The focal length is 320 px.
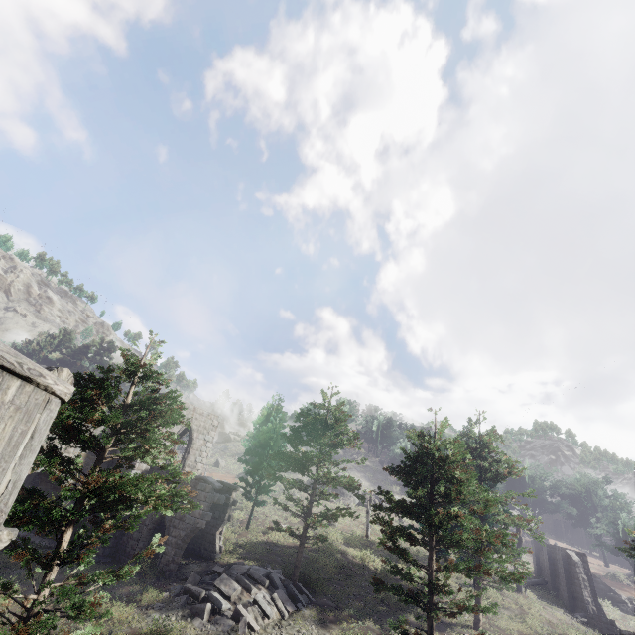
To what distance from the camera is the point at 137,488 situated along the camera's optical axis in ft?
30.7

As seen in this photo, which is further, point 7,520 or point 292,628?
point 292,628

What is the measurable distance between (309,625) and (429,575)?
658 centimetres

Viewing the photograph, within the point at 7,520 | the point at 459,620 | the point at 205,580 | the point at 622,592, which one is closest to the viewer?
the point at 7,520

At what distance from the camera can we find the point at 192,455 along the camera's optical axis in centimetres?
2427

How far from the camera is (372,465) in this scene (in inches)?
2960

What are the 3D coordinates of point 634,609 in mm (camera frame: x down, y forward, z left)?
(28242, 30688, -30640)

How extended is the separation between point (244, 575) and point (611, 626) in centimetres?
2680

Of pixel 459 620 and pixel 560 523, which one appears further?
pixel 560 523

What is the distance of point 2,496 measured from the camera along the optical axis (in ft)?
19.0

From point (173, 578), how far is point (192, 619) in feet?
12.7

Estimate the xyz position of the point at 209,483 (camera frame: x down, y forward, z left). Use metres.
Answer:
(9.72, 18.58, 6.30)

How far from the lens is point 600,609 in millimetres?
26531

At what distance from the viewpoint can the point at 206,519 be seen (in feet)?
57.9

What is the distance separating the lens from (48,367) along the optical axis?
703 cm

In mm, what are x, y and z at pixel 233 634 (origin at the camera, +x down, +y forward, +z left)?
(12652, 12672, 3346)

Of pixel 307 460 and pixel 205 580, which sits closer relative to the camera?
pixel 205 580

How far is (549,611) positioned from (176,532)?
27137mm

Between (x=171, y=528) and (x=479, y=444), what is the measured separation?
64.8 ft

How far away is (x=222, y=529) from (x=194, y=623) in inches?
282

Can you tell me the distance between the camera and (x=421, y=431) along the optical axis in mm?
14430

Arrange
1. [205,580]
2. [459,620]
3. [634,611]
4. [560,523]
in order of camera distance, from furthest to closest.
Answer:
[560,523] → [634,611] → [459,620] → [205,580]

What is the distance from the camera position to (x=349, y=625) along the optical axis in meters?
14.9
